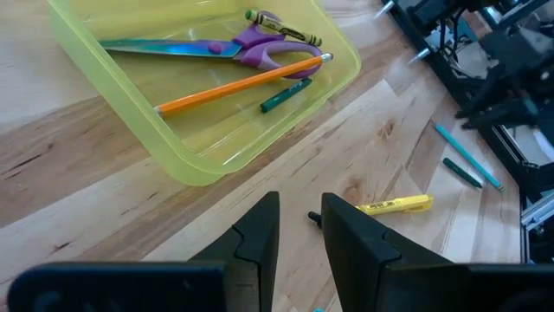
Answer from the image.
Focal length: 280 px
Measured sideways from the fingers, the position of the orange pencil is 3.0 inches to the left.
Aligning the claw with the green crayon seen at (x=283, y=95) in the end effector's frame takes 0.3 inches to the left and 0.9 inches up.
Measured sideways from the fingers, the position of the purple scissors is 1.3 inches to the left.
